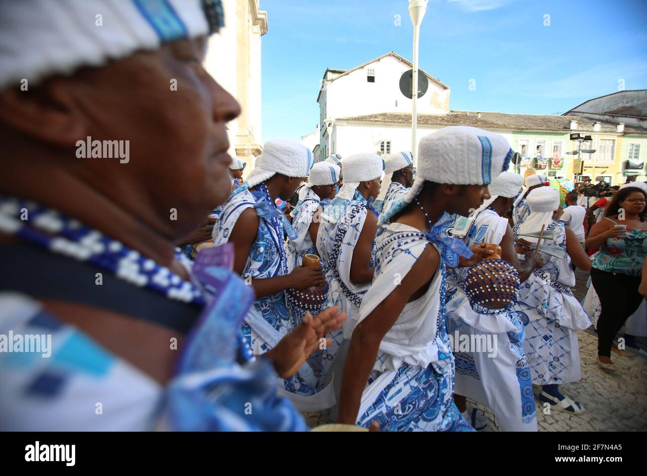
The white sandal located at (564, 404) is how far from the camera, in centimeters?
237.0 centimeters
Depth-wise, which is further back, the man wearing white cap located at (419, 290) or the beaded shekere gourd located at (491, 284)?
the beaded shekere gourd
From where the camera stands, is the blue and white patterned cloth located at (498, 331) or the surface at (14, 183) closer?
the surface at (14, 183)
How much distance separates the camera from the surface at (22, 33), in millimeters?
522 millimeters
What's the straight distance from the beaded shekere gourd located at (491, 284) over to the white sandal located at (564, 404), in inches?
51.0 inches
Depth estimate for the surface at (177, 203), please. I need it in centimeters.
64.1 centimeters
